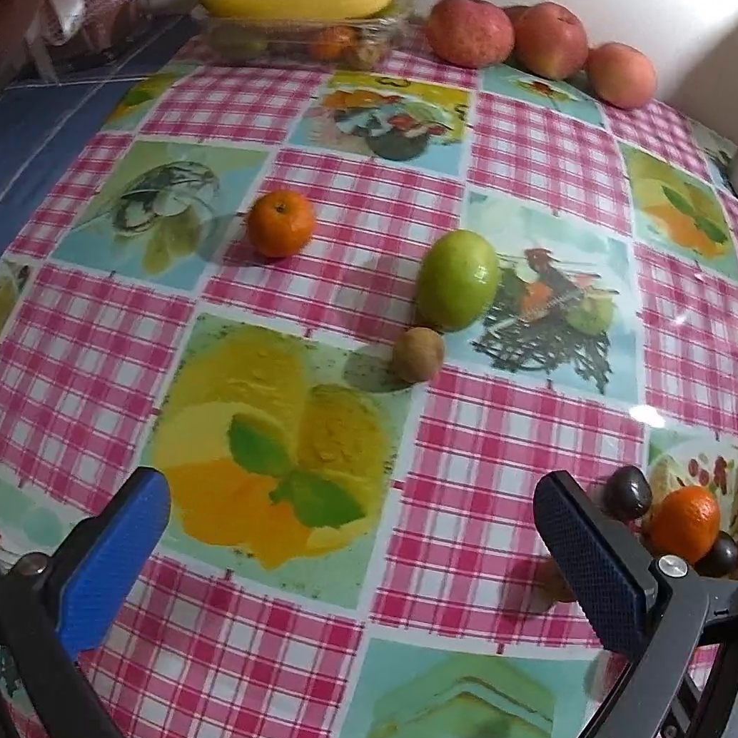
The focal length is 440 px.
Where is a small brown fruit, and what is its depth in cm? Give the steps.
Pixel: (417, 352)
Edges: (412, 383), (423, 327)
Apparent size = √((423 - 412)² + (383 - 327)²) = 57 px
Real size ≈ 2.5 cm
Depth = focal length · real size / apparent size = 440 · 2.5 / 57 = 19.3 cm
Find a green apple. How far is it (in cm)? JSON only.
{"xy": [457, 282], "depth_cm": 18.9}
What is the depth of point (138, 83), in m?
0.321
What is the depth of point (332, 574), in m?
0.165
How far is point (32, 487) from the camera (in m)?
0.173
